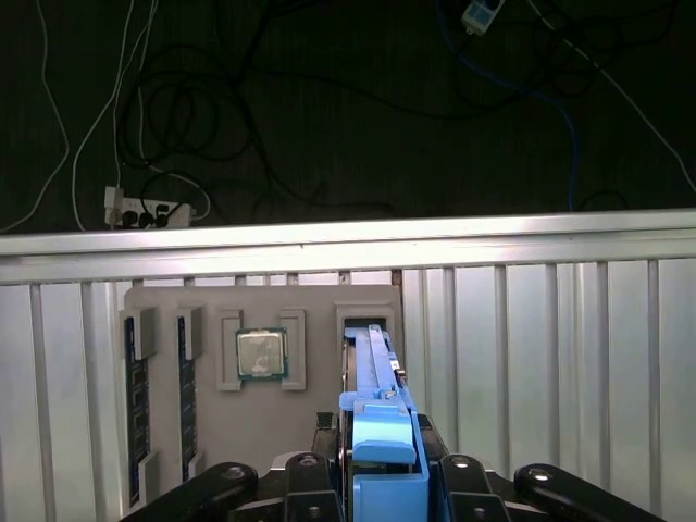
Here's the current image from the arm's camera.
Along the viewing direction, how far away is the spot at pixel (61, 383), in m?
Roughly 0.329 meters.
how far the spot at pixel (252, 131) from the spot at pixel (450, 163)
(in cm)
Somewhere around 53.9 centimeters.
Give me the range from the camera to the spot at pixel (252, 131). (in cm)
Somewhere near 114.5 centimeters.
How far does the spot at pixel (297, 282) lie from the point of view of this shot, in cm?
Roughly 32.8 centimeters.
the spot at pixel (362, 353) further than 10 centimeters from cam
Yes
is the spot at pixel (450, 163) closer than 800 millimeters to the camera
No
